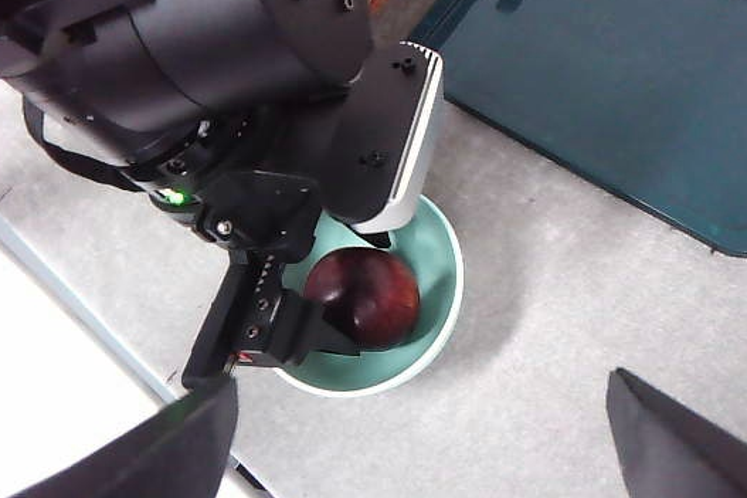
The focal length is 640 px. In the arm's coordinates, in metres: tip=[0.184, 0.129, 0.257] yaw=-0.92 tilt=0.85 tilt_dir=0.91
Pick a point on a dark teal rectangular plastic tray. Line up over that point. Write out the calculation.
Dark teal rectangular plastic tray: at (658, 70)
Going straight down, the gripper lands at: (547, 487)
Offset right in the image ≈ 0.087 m
Offset up in the image ≈ 0.237 m
Image right, in the arm's axes = (cos(yaw), sin(yaw)) = (cos(-0.92), sin(-0.92)) = (0.606, -0.796)
Image up, in the arm's axes = (-sin(yaw), cos(yaw)) = (0.796, 0.606)
Move = offset right × image right + offset up × image up = 0.087 × (0.606, -0.796) + 0.237 × (0.796, 0.606) = (0.241, 0.074) m
New position = tip + move = (0.184, 0.129) + (0.241, 0.074) = (0.425, 0.203) m
Length of the move = √(0.241² + 0.074²) = 0.252 m
Lined up before moving (within 0.02 m)? 0.252 ≥ 0.02, so no
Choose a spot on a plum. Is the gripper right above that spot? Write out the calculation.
Plum: at (362, 298)
Going straight down, the gripper lands at: (547, 487)
Offset right in the image ≈ -0.081 m
Offset up in the image ≈ 0.087 m
Image right, in the arm's axes = (cos(yaw), sin(yaw)) = (cos(-0.92), sin(-0.92)) = (0.606, -0.796)
Image up, in the arm's axes = (-sin(yaw), cos(yaw)) = (0.796, 0.606)
Move = offset right × image right + offset up × image up = -0.081 × (0.606, -0.796) + 0.087 × (0.796, 0.606) = (0.020, 0.117) m
New position = tip + move = (0.184, 0.129) + (0.020, 0.117) = (0.204, 0.246) m
Length of the move = √(0.020² + 0.117²) = 0.119 m
Lined up (within 0.02 m)? 0.119 ≥ 0.02, so no
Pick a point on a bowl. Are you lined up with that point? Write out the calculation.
Bowl: at (441, 271)
Going straight down, the gripper lands at: (547, 487)
Offset right in the image ≈ -0.048 m
Offset up in the image ≈ 0.113 m
Image right, in the arm's axes = (cos(yaw), sin(yaw)) = (cos(-0.92), sin(-0.92)) = (0.606, -0.796)
Image up, in the arm's axes = (-sin(yaw), cos(yaw)) = (0.796, 0.606)
Move = offset right × image right + offset up × image up = -0.048 × (0.606, -0.796) + 0.113 × (0.796, 0.606) = (0.061, 0.107) m
New position = tip + move = (0.184, 0.129) + (0.061, 0.107) = (0.245, 0.236) m
Length of the move = √(0.061² + 0.107²) = 0.123 m
Lined up (within 0.02 m)? 0.123 ≥ 0.02, so no
